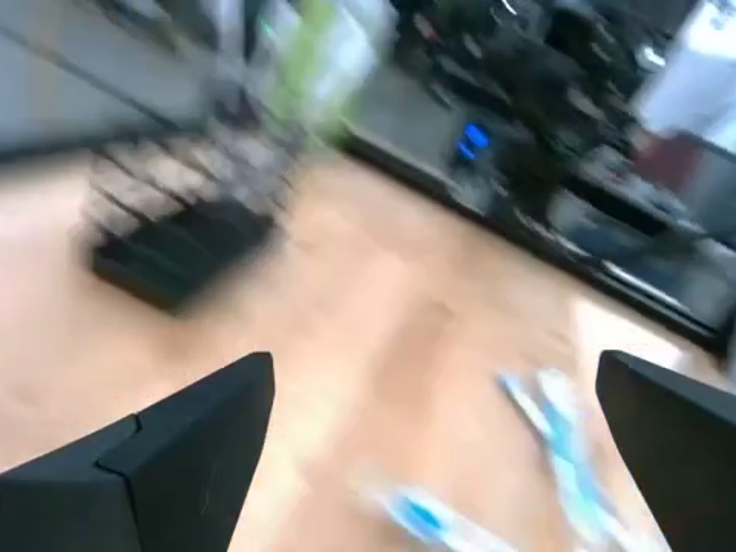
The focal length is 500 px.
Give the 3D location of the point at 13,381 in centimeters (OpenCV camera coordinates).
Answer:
(-16.6, 4.9, 23.6)

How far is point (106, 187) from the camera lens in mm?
405

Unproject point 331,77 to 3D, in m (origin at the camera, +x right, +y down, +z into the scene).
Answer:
(-0.026, -0.142, 0.358)

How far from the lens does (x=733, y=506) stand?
0.223 ft

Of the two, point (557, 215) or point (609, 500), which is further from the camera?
point (557, 215)

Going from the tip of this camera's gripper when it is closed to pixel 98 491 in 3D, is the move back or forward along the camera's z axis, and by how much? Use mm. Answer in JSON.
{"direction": "back", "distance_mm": 54}

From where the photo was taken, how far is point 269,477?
0.811ft

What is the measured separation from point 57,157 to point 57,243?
0.115 m

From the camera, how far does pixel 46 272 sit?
0.993 ft

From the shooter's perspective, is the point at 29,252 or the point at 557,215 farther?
the point at 557,215

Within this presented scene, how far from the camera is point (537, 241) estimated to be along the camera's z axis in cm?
71.9

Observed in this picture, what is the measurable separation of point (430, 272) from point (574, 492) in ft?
0.851

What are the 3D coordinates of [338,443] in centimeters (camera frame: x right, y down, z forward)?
(-1.7, 9.6, 28.3)

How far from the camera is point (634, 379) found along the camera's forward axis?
0.091 meters

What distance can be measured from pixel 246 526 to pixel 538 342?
0.356 m

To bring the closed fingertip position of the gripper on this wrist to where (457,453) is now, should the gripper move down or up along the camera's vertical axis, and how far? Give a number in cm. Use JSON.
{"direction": "down", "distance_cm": 9.4}

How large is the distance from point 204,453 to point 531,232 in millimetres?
705

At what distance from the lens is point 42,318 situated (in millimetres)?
273

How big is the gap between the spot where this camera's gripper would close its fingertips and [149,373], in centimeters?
21.2

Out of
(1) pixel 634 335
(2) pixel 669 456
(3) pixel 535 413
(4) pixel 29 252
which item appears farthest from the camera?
(1) pixel 634 335

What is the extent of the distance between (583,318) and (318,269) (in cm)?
35.2

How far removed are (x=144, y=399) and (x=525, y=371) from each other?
0.309 metres

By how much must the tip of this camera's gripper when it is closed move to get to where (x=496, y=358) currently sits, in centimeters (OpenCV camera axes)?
(9.8, 5.2, 32.3)

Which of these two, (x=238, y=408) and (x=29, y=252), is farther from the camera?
(x=29, y=252)

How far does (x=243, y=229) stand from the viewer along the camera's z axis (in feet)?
1.338

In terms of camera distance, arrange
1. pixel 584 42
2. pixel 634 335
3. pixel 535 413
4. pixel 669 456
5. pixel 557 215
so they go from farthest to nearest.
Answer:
1. pixel 557 215
2. pixel 634 335
3. pixel 584 42
4. pixel 535 413
5. pixel 669 456

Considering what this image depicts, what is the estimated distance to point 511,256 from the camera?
671mm
